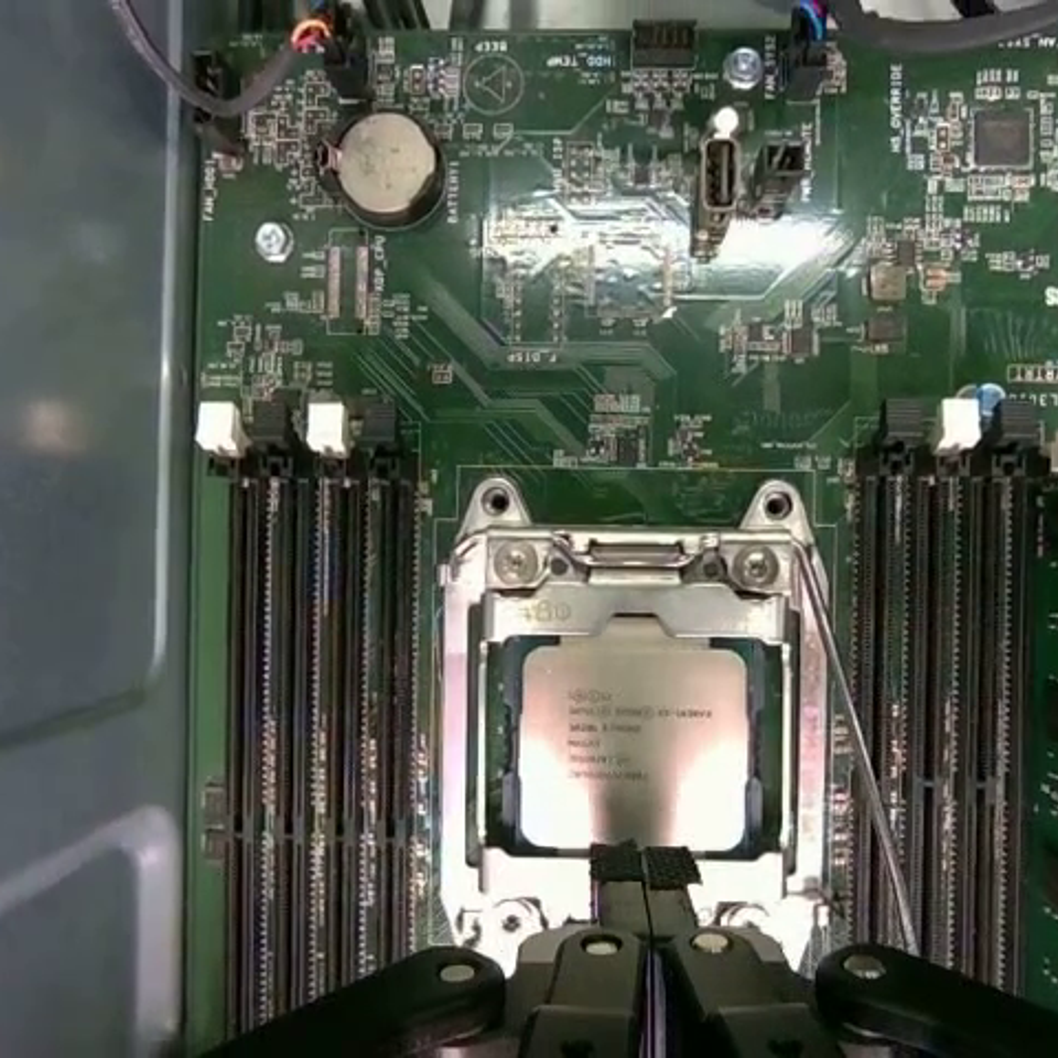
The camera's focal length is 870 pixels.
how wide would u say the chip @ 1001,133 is 1.2 centimeters
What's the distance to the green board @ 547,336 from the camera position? 17.5 centimeters
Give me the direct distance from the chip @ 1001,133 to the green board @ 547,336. 9.9 centimeters
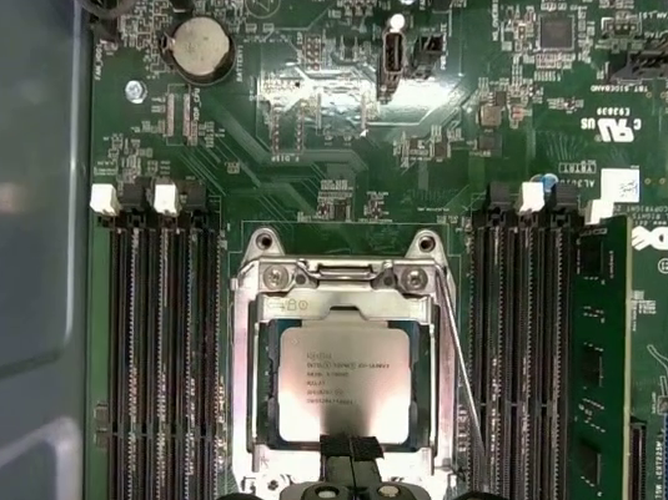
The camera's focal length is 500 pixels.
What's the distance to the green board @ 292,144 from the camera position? 17.1 centimeters
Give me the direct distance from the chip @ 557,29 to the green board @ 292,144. 10.0 centimeters
